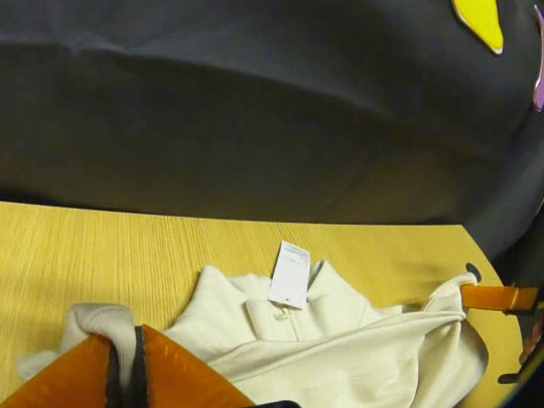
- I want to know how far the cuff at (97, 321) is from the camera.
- 117 mm.
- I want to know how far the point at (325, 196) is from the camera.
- 395 mm.
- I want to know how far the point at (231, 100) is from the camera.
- 270 mm.
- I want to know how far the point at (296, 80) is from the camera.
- 281 mm.
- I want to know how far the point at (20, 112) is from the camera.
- 197 mm.
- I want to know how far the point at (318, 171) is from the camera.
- 363 mm.
